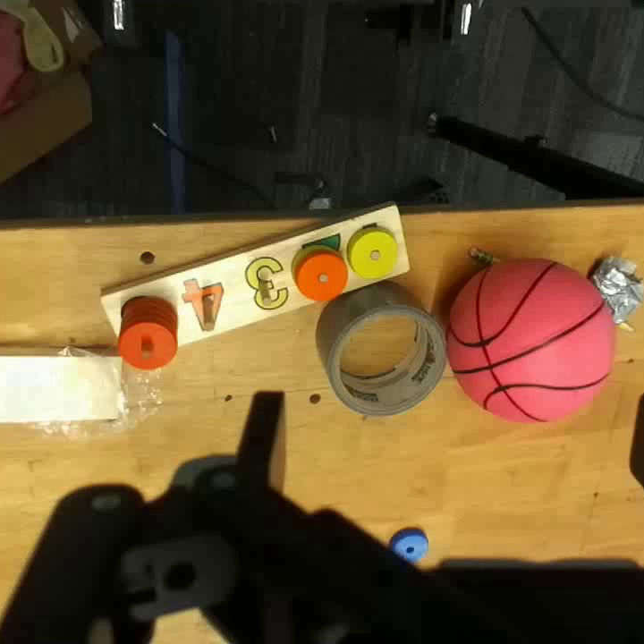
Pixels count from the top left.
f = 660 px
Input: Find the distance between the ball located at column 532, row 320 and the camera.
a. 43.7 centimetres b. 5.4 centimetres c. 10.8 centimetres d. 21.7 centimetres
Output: a.
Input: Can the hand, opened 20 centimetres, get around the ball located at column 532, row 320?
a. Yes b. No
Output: a.
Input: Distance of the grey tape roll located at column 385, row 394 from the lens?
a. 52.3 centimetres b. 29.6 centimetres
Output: a.
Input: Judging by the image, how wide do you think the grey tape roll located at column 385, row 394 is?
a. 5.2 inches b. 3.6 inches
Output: b.
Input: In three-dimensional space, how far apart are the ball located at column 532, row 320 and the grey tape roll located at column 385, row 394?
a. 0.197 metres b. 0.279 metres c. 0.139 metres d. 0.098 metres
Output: c.
